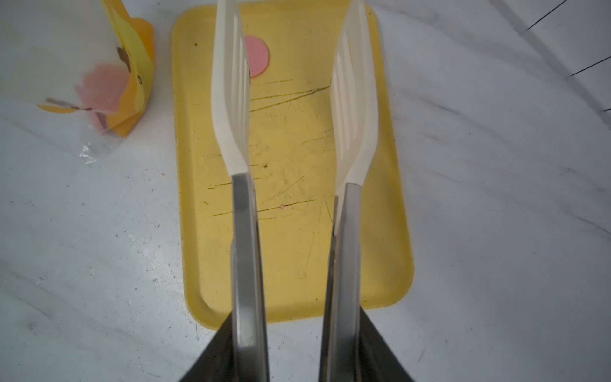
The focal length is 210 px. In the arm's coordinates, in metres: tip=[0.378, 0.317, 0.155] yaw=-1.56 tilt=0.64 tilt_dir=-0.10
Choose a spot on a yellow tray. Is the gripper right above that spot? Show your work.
Yellow tray: at (291, 264)
Where the gripper would land: (287, 267)
Gap right in the picture ≈ 0.004 m
Gap up in the picture ≈ 0.002 m
Picture right, in the arm's axes = (cos(yaw), sin(yaw)) = (cos(-1.56), sin(-1.56)) = (0.011, -1.000)
Picture up, in the arm's axes = (-sin(yaw), cos(yaw)) = (1.000, 0.011)
Move = gap right × picture right + gap up × picture up = 0.004 × (0.011, -1.000) + 0.002 × (1.000, 0.011) = (0.002, -0.004) m
Target = tip + move = (0.378, 0.317) + (0.002, -0.004) = (0.380, 0.313) m
Distance to move = √(0.002² + (-0.004)²) = 0.004 m
Lined up (within 0.02 m)? 0.004 < 0.02, so yes
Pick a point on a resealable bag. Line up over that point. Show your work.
Resealable bag: at (98, 89)
Where the gripper would land: (287, 267)
Gap right in the picture ≈ -0.152 m
Gap up in the picture ≈ 0.133 m
Picture right, in the arm's axes = (cos(yaw), sin(yaw)) = (cos(-1.56), sin(-1.56)) = (0.011, -1.000)
Picture up, in the arm's axes = (-sin(yaw), cos(yaw)) = (1.000, 0.011)
Move = gap right × picture right + gap up × picture up = -0.152 × (0.011, -1.000) + 0.133 × (1.000, 0.011) = (0.131, 0.153) m
Target = tip + move = (0.378, 0.317) + (0.131, 0.153) = (0.509, 0.470) m
Distance to move = √(0.131² + 0.153²) = 0.201 m
Lined up already (within 0.02 m)? 0.201 ≥ 0.02, so no
